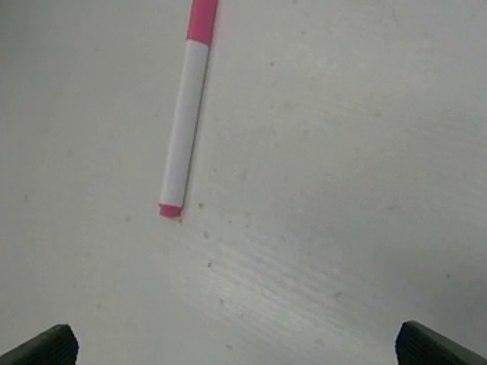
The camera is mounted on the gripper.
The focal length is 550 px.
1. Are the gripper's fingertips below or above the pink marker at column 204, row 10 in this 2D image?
below
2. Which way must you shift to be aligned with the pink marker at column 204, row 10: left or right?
left
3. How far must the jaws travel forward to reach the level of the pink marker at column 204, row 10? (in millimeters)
195
